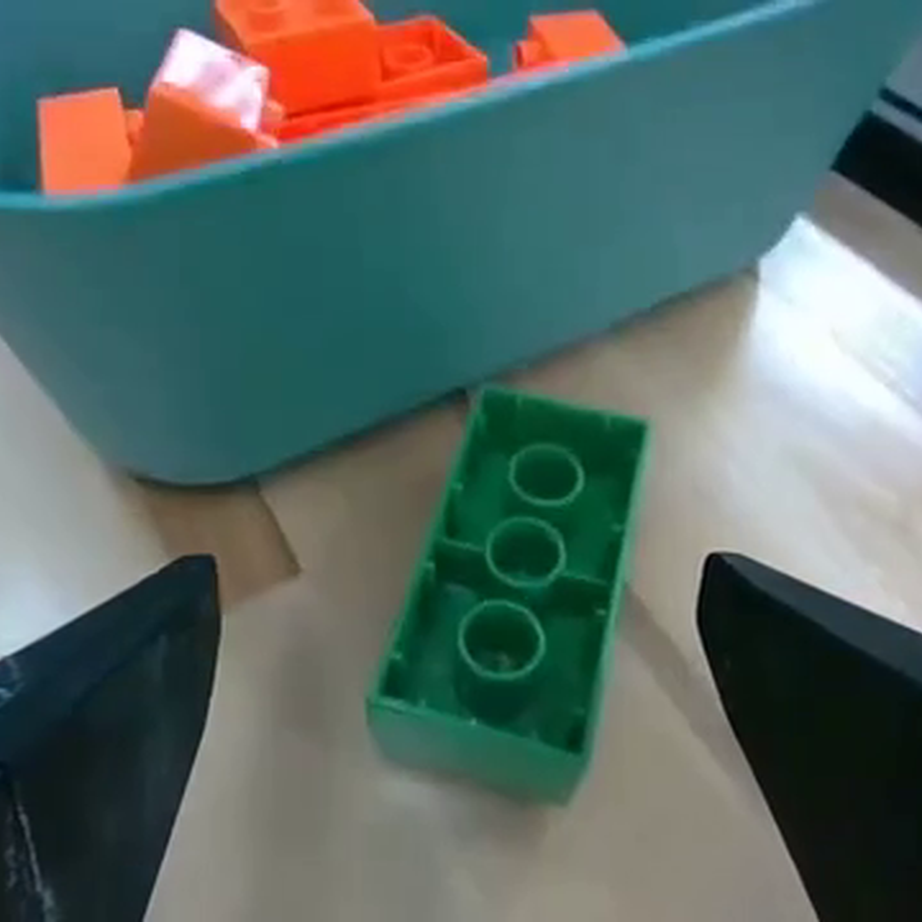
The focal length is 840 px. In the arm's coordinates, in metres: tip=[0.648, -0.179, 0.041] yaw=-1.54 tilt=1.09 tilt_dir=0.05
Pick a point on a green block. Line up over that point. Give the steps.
Green block: pixel (482, 705)
Going straight down, the gripper lands at: (476, 654)
Gap right in the picture ~ 0.001 m
Gap up in the picture ~ -0.006 m
Picture right, in the arm's axes = (cos(yaw), sin(yaw)) = (cos(-1.54), sin(-1.54)) = (0.031, -1.000)
Picture up, in the arm's axes = (-sin(yaw), cos(yaw)) = (1.000, 0.031)
Move = gap right * picture right + gap up * picture up = 0.001 * (0.031, -1.000) + (-0.006) * (1.000, 0.031) = (-0.006, -0.001) m
New position = tip + move = (0.648, -0.179) + (-0.006, -0.001) = (0.642, -0.180) m
Distance to move = sqrt((-0.006)**2 + (-0.001)**2) = 0.006 m
Lined up before the move (within 0.02 m)? 0.006 < 0.02, so yes
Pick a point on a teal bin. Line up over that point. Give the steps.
Teal bin: pixel (236, 306)
Going straight down, the gripper lands at: (476, 654)
Gap right in the picture ~ -0.034 m
Gap up in the picture ~ 0.038 m
Picture right, in the arm's axes = (cos(yaw), sin(yaw)) = (cos(-1.54), sin(-1.54)) = (0.031, -1.000)
Picture up, in the arm's axes = (-sin(yaw), cos(yaw)) = (1.000, 0.031)
Move = gap right * picture right + gap up * picture up = -0.034 * (0.031, -1.000) + 0.038 * (1.000, 0.031) = (0.037, 0.035) m
New position = tip + move = (0.648, -0.179) + (0.037, 0.035) = (0.685, -0.144) m
Distance to move = sqrt(0.037**2 + 0.035**2) = 0.051 m
Lined up before the move (within 0.02 m)? 0.051 >= 0.02, so no
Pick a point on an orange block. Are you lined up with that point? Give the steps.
Orange block: pixel (316, 65)
Going straight down, the gripper lands at: (476, 654)
Gap right in the picture ~ -0.031 m
Gap up in the picture ~ 0.143 m
Picture right, in the arm's axes = (cos(yaw), sin(yaw)) = (cos(-1.54), sin(-1.54)) = (0.031, -1.000)
Picture up, in the arm's axes = (-sin(yaw), cos(yaw)) = (1.000, 0.031)
Move = gap right * picture right + gap up * picture up = -0.031 * (0.031, -1.000) + 0.143 * (1.000, 0.031) = (0.142, 0.035) m
New position = tip + move = (0.648, -0.179) + (0.142, 0.035) = (0.790, -0.144) m
Distance to move = sqrt(0.142**2 + 0.035**2) = 0.146 m
Lined up (within 0.02 m)? 0.146 >= 0.02, so no
